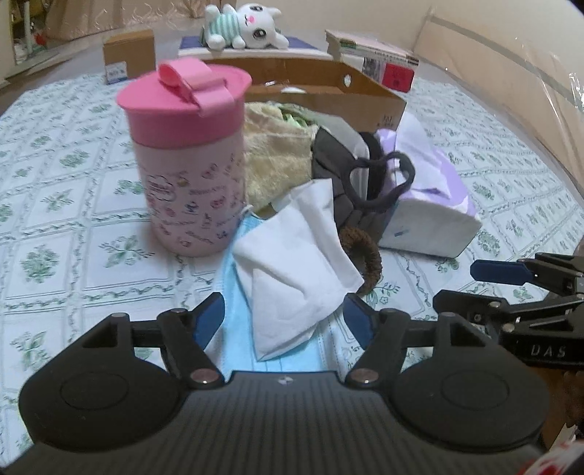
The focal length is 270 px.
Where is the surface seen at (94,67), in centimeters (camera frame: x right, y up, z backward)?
(-56.7, 48.9, -55.1)

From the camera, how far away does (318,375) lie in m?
0.061

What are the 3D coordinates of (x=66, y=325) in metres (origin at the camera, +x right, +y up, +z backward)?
(-0.174, -0.075, -0.155)

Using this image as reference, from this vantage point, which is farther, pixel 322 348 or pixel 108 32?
pixel 108 32

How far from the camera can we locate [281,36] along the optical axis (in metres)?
0.507

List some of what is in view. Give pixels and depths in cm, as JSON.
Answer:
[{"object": "purple-and-white soft tissue pack", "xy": [434, 204], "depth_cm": 20.5}, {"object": "pink lidded cup", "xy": [186, 154], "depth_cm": 15.2}, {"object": "flat light-blue mask", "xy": [233, 292], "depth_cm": 20.2}, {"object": "white mask", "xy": [295, 263], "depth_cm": 18.3}, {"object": "dark grey mask", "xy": [328, 171], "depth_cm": 22.5}, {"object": "floral tablecloth", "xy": [73, 204], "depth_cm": 23.2}]

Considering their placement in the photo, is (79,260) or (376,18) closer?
(79,260)

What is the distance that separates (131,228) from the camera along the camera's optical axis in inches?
8.99

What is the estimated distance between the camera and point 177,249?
21.7 centimetres

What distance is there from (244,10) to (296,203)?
1.754 feet

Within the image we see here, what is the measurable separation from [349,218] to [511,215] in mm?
341

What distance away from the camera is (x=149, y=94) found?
0.136 m

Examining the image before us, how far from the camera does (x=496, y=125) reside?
71.7 centimetres

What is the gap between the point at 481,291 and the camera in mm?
232

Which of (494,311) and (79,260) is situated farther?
(79,260)

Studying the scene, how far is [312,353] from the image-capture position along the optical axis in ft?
0.584

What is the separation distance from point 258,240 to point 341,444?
0.162 metres

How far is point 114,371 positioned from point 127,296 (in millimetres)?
155
